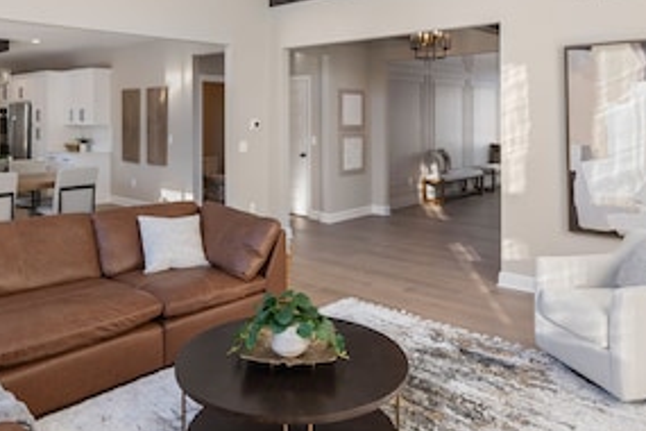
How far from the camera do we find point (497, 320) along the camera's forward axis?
4.42m

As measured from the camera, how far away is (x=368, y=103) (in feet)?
28.6

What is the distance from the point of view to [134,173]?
7.97 m

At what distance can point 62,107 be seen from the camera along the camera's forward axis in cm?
754

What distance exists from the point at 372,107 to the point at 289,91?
81.6 inches

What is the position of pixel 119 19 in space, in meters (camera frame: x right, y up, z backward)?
(-2.00, 1.92, -5.21)

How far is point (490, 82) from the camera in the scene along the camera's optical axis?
11.6 m

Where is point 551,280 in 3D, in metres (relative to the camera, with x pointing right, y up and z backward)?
(1.37, -0.34, -3.72)

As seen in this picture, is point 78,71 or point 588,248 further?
point 78,71

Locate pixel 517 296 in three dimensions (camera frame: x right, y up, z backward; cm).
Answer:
(156, -59, -501)

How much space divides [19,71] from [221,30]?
105 inches

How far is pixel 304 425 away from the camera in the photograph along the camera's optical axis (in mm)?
2268

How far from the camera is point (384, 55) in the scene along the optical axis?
28.3 ft

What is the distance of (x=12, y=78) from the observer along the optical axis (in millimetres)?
6556

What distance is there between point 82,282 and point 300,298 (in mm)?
1655

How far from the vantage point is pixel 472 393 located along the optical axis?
10.9ft

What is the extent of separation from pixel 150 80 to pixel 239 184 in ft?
6.77

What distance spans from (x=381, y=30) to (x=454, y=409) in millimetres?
3967

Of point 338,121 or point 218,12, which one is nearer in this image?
point 218,12

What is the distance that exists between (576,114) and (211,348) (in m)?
3.49

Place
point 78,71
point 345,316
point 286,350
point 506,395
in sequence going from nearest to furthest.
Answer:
point 286,350
point 506,395
point 345,316
point 78,71

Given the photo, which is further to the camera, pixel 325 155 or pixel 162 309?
pixel 325 155

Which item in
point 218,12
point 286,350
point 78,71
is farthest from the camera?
point 78,71
